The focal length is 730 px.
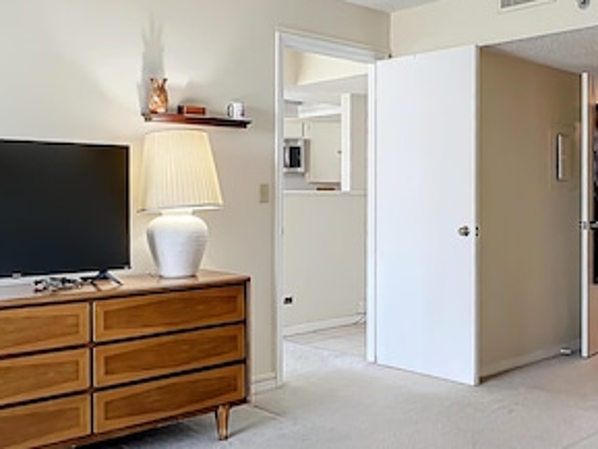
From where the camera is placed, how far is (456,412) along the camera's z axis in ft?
12.4

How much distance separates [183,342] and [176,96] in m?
1.33

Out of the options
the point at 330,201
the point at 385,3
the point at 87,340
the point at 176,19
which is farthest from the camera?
the point at 330,201

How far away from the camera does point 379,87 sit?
15.8ft

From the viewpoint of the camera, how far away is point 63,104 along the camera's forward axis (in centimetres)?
354

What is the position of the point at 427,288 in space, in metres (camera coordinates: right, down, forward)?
(0.81, 0.40, 4.57)

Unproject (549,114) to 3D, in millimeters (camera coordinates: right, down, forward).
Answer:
(1748, -766, 4938)

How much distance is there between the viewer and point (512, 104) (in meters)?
4.63

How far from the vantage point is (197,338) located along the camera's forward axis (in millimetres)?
3378

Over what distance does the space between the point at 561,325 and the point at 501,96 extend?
5.76ft

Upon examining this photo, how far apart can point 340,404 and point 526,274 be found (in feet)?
5.47

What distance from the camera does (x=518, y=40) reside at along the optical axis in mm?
4133

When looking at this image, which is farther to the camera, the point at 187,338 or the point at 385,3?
the point at 385,3

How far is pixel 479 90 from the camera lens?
4299 mm

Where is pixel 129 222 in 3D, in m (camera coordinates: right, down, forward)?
(-0.77, -0.01, 3.52)

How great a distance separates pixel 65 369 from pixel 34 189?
0.76 meters

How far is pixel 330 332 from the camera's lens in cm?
612

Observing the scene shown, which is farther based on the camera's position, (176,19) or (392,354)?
(392,354)

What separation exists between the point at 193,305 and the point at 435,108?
6.67ft

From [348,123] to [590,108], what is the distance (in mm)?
2448

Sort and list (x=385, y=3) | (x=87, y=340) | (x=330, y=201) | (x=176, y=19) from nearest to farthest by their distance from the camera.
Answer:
(x=87, y=340)
(x=176, y=19)
(x=385, y=3)
(x=330, y=201)

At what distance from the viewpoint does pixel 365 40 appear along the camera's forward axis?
476 centimetres

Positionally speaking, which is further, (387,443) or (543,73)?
(543,73)
